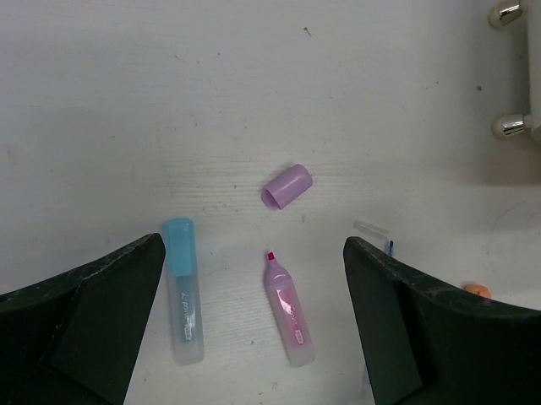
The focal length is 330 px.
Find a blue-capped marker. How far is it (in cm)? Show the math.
Pixel: (182, 291)
Endpoints: (177, 218), (190, 364)
Apparent size = √((190 − 177)² + (364 − 218)²) = 147 px
Real size ≈ 12.4 cm
Distance = focal length × real size / apparent size = 330 × 12.4 / 147 = 27.8 cm
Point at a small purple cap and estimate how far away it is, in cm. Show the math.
Pixel: (286, 186)
Endpoints: (264, 204), (307, 170)
Apparent size = √((307 − 264)² + (204 − 170)²) = 55 px
Real size ≈ 4.8 cm
Distance = focal length × real size / apparent size = 330 × 4.8 / 55 = 28.8 cm
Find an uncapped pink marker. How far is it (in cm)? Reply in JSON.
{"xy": [287, 308], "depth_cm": 28.7}
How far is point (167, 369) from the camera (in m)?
0.272
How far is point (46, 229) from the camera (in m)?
0.254
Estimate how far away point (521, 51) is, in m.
0.378
